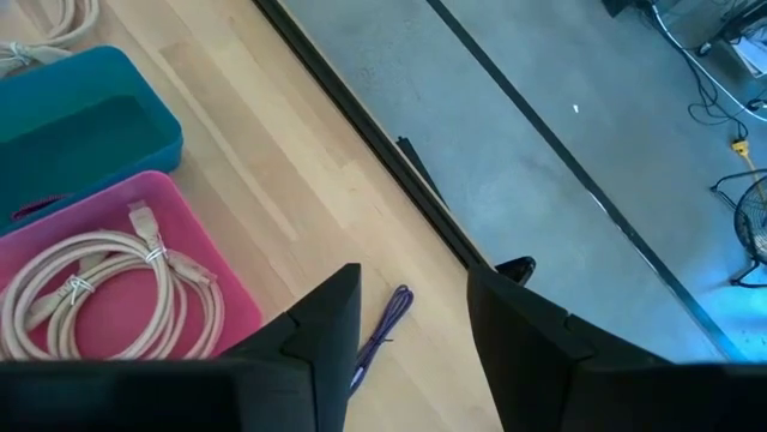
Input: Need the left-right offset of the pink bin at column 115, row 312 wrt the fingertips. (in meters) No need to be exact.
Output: left 0.27 meters
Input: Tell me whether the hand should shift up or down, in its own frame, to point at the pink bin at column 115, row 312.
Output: down
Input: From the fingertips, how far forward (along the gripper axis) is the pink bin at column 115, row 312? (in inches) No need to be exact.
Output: 9 inches
